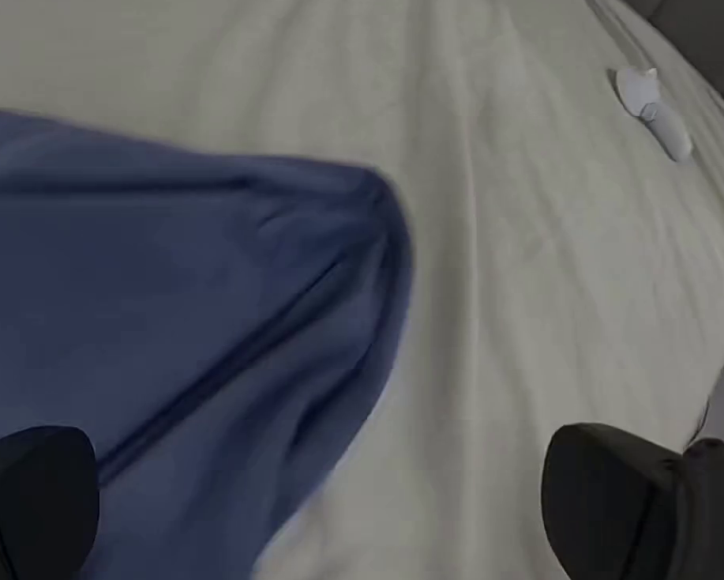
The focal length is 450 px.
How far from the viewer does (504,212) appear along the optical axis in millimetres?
319

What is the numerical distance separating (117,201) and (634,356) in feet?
1.186

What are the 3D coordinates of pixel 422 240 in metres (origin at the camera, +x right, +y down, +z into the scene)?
(0.038, -0.030, 0.279)

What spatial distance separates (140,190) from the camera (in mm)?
224

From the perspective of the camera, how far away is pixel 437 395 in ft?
0.773

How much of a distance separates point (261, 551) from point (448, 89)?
0.373 meters

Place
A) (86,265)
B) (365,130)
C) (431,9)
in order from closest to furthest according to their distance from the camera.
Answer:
(86,265) < (365,130) < (431,9)

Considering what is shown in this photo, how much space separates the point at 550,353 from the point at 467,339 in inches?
2.51

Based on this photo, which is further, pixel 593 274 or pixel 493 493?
pixel 593 274

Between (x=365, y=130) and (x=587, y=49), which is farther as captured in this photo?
(x=587, y=49)

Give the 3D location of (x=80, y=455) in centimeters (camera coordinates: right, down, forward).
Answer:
(-5.8, 3.7, 7.9)

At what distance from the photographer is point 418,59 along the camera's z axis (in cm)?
38.1

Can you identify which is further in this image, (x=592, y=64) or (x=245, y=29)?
(x=592, y=64)

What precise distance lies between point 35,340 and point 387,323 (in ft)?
0.583

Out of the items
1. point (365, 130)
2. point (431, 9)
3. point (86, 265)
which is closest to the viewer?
point (86, 265)

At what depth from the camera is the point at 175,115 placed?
0.841 ft

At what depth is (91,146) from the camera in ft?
0.710

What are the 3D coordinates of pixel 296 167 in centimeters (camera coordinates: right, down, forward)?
(-3.9, -7.3, 25.7)

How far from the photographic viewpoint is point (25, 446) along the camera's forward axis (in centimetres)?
6.3

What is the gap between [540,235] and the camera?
0.321m

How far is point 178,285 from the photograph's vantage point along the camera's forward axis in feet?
0.698

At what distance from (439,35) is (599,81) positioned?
0.238 meters

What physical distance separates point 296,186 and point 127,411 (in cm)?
15.4
